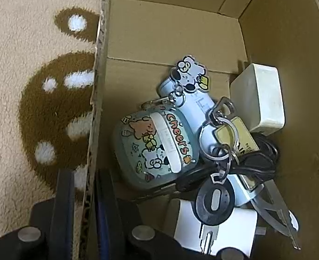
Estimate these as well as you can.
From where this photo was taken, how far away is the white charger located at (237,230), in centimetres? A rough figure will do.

The camera is 18 centimetres from the white charger located at (237,230).

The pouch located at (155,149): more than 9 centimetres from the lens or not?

yes

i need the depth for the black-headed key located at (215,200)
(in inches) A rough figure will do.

Maybe 7 inches.

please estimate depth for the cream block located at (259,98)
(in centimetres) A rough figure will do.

Maybe 20 centimetres.

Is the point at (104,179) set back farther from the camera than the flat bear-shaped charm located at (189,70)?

no

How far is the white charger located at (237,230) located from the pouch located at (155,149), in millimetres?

About 80 millimetres.

